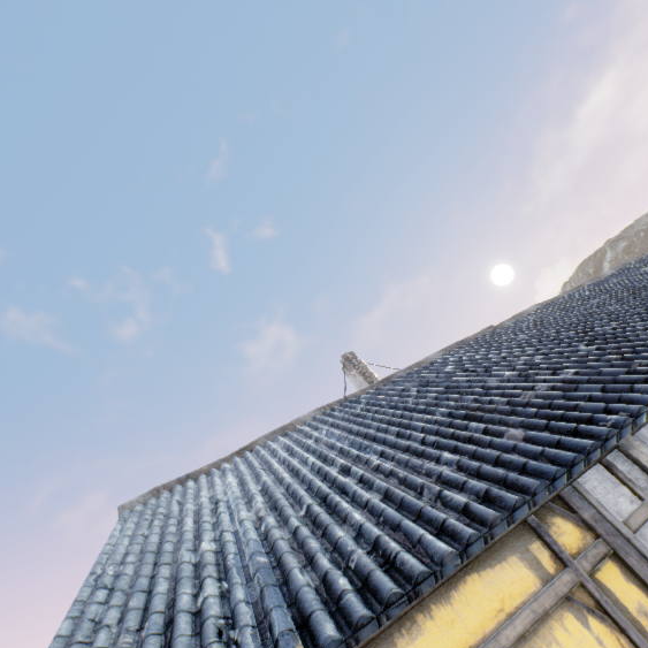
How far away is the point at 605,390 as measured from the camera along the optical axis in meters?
3.14

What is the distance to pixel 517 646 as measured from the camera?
2154mm

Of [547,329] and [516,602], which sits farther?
[547,329]

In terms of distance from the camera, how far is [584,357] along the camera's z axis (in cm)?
420

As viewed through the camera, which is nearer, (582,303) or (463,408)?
(463,408)

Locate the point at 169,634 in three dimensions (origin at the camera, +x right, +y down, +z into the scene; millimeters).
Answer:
(-978, 1985, 2263)

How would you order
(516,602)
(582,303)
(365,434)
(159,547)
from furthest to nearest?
(582,303)
(365,434)
(159,547)
(516,602)

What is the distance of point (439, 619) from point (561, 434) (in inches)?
62.6

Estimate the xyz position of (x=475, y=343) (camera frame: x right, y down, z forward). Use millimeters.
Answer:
(3048, 429, 7314)

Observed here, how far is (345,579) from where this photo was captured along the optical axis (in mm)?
2114

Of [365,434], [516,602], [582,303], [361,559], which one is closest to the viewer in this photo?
[361,559]

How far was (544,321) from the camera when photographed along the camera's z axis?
667cm

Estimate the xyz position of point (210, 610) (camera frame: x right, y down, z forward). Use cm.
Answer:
(-72, 182, 225)

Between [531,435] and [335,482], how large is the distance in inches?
69.5

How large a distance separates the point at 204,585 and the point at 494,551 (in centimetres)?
208

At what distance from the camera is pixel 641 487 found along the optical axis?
9.35 feet

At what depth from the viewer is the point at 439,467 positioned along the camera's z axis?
9.86ft

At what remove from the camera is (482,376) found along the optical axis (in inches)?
196

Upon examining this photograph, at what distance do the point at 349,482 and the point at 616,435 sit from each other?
2.08 m

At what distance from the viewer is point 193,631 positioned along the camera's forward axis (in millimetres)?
2202

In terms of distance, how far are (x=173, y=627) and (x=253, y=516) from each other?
1301 millimetres

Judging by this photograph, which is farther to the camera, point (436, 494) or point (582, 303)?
point (582, 303)

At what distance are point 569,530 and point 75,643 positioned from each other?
360 cm
